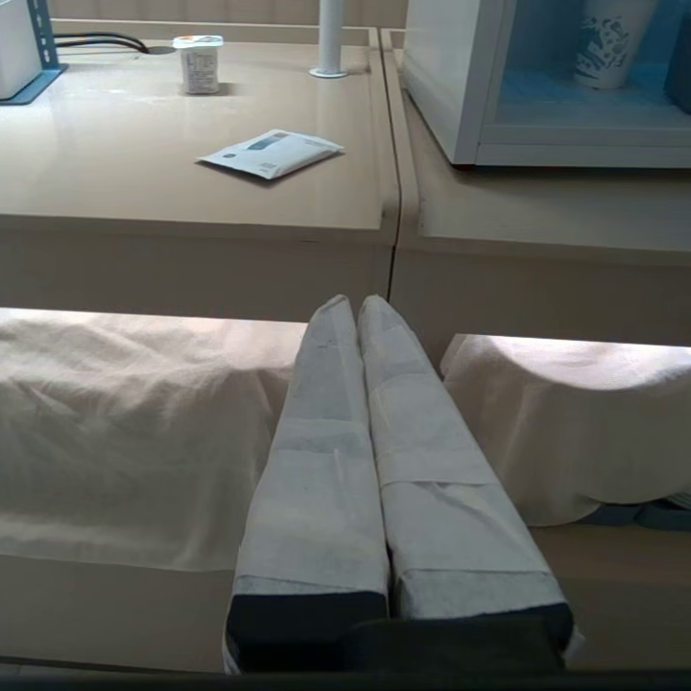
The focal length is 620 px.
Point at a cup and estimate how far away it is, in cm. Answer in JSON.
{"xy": [597, 54], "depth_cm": 64.3}
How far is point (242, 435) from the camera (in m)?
0.806
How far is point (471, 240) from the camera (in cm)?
51.3
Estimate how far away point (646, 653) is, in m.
0.927
